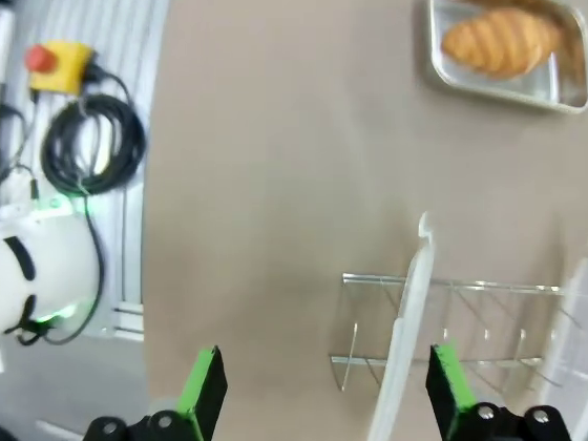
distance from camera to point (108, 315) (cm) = 51.7
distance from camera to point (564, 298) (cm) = 35.4
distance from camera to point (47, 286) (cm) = 39.4
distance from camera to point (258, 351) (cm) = 37.7
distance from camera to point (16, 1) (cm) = 47.4
